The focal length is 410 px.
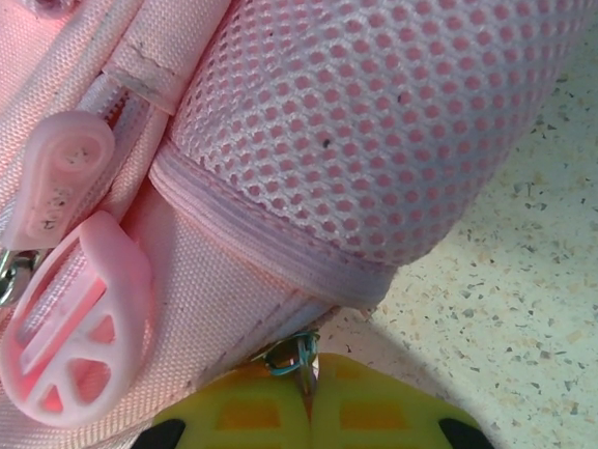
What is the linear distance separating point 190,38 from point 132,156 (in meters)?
0.024

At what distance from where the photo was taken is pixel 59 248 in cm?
7.6

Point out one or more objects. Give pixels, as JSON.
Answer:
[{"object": "small metal zip ring", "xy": [291, 354]}]

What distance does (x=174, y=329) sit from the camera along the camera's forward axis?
0.241 feet

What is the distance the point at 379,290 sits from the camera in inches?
2.84

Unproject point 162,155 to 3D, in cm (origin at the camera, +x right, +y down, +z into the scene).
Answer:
(-2.5, -1.3, 7.5)

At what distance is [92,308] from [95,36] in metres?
0.049

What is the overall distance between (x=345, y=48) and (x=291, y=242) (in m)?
0.032

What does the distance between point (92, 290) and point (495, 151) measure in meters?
0.074

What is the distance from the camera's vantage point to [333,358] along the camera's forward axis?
0.087m

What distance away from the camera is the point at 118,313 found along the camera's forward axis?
0.231 feet

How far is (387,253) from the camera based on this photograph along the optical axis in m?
0.070

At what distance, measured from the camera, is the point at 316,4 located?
0.064 metres

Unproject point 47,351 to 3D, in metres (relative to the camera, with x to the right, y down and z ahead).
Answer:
(-0.046, 0.023, 0.074)

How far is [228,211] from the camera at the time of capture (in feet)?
0.227
